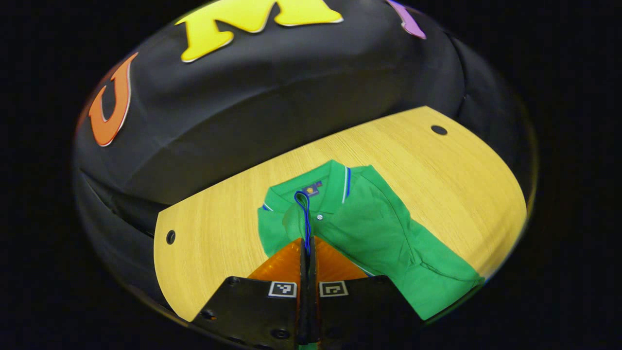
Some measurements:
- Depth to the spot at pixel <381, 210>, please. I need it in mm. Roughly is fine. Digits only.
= 213
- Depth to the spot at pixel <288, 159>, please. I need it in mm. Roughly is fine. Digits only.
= 361
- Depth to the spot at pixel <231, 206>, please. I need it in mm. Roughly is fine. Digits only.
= 304
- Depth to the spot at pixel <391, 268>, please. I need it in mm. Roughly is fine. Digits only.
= 147
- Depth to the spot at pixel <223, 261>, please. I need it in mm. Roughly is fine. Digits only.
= 216
